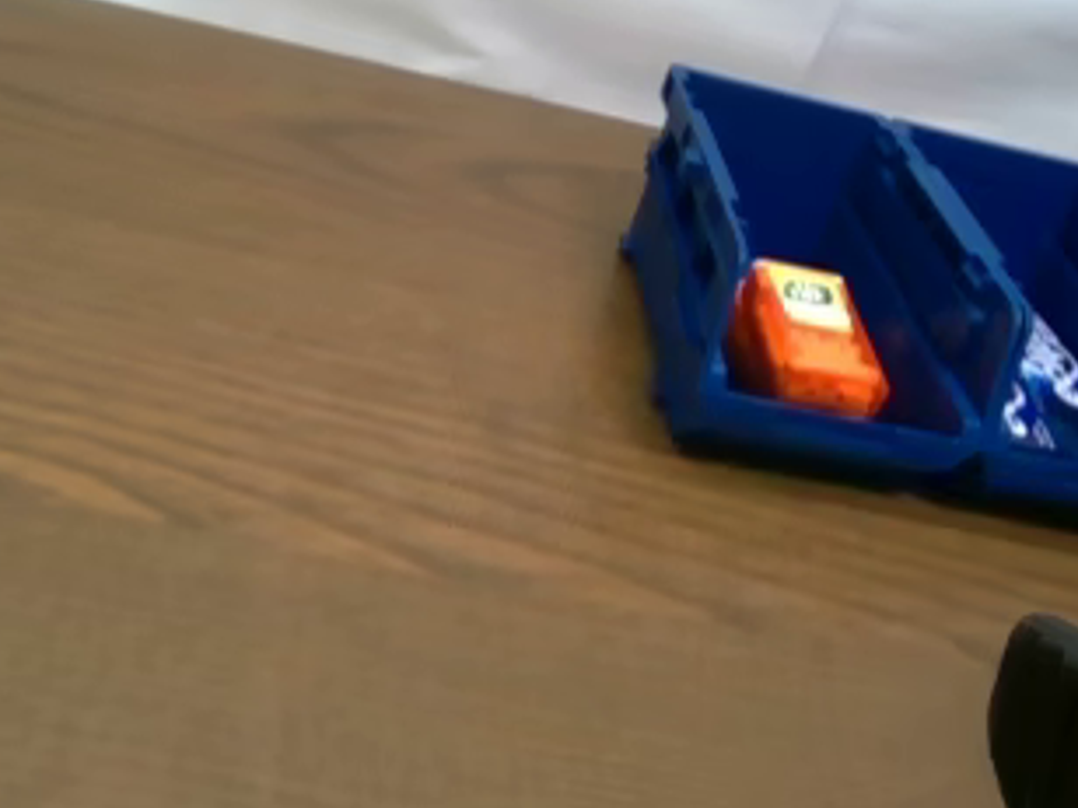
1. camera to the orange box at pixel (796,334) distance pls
Around 39.0 centimetres.
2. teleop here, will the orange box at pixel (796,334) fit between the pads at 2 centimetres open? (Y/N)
N.
